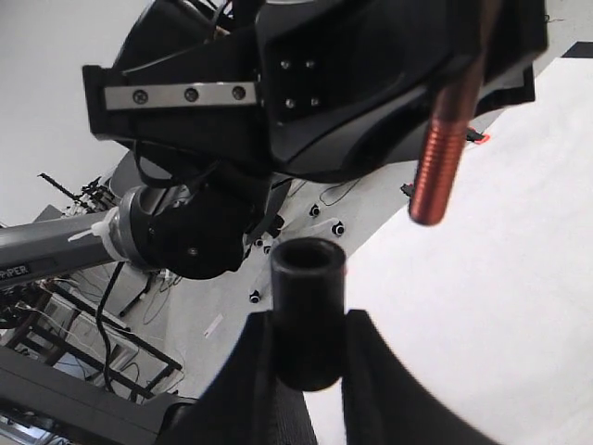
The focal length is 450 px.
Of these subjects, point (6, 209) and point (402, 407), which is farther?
point (6, 209)

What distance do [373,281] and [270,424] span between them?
56.4 centimetres

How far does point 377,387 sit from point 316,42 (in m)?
0.086

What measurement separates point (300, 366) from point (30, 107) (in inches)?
154.39

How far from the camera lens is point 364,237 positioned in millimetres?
2140

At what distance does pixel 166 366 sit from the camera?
2610 mm

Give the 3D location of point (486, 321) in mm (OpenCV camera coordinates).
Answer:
(183, 117, 457)

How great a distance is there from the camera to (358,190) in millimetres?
2495

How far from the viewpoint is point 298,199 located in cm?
299.5

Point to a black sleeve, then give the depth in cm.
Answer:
(308, 307), 10.0 cm

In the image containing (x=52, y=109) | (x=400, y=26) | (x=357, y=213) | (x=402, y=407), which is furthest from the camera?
(x=52, y=109)

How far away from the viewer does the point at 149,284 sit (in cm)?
392.8

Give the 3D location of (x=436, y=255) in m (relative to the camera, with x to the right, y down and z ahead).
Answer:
(0.169, 0.066, 0.575)

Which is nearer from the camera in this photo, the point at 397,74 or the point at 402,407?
the point at 402,407

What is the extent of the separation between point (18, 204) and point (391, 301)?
3721 mm

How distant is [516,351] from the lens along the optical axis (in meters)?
0.411

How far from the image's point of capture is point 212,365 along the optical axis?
2338 millimetres

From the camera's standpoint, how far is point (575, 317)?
0.393m
